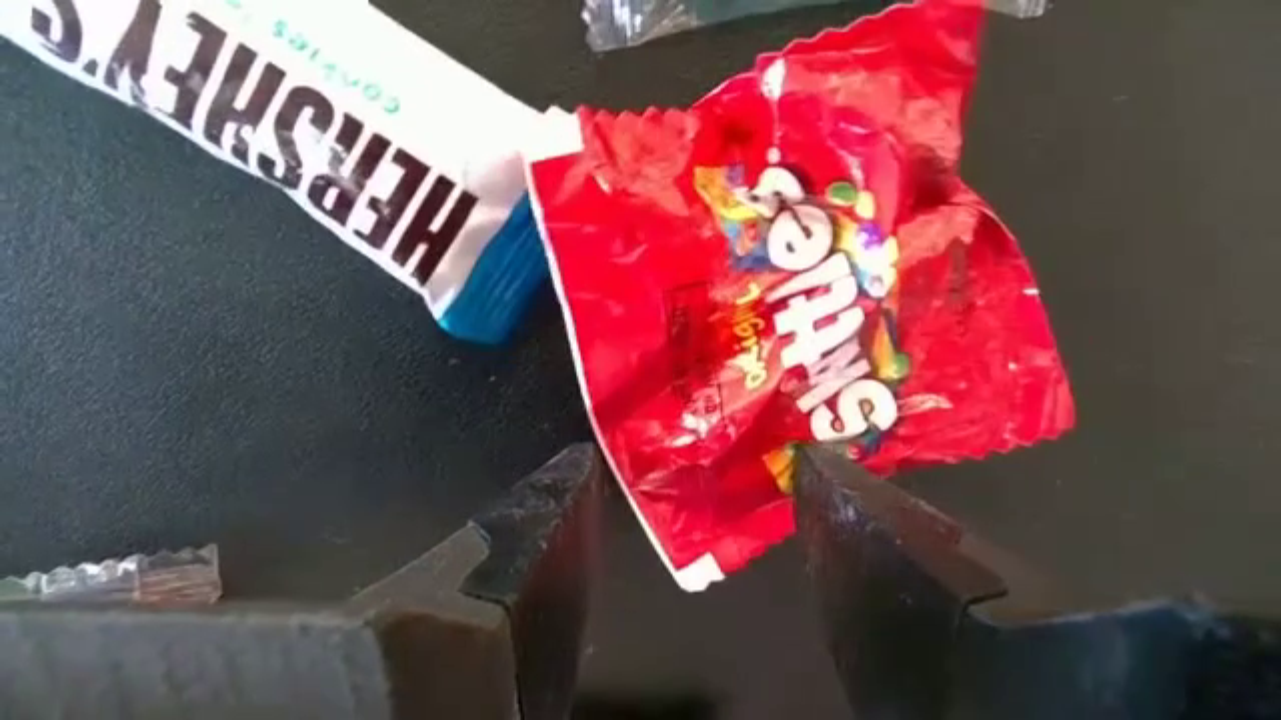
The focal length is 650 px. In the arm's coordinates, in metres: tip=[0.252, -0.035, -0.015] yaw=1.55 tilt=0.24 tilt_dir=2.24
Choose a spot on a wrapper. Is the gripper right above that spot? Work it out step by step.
Wrapper: at (793, 277)
Spot straight below the gripper: (704, 477)
Error right in the picture ≈ 0.008 m
Error up in the picture ≈ 0.034 m
Picture right, in the arm's axes = (cos(yaw), sin(yaw)) = (cos(1.55), sin(1.55)) = (0.021, 1.000)
Picture up, in the arm's axes = (-sin(yaw), cos(yaw)) = (-1.000, 0.021)
Move = error right × picture right + error up × picture up = 0.008 × (0.021, 1.000) + 0.034 × (-1.000, 0.021) = (-0.034, 0.009) m
Target = tip + move = (0.252, -0.035) + (-0.034, 0.009) = (0.218, -0.026) m
Distance to move = √((-0.034)² + 0.009²) = 0.035 m
Lined up (within 0.02 m)? 0.035 ≥ 0.02, so no
